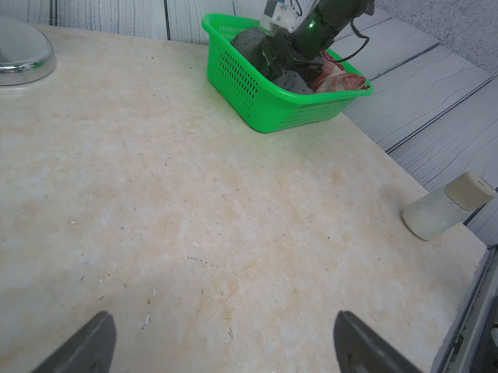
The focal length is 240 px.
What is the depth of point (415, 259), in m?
0.375
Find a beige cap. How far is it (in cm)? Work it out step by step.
Location: (470, 191)
Opposite edges: (457, 204), (482, 179)
Size in the image = √((482 − 457)² + (204 − 179)²) = 35 px
Real size ≈ 5.2 cm
Depth = focal length × real size ÷ size in the image = 240 × 5.2 ÷ 35 = 35.7 cm
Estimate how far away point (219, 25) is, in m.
0.471
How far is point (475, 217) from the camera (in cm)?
52.6
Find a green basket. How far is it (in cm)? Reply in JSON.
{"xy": [237, 83], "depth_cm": 41.4}
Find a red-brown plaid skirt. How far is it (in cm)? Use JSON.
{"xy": [339, 80], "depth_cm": 45.8}
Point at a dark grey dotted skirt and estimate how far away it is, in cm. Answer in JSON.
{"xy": [248, 38], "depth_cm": 43.9}
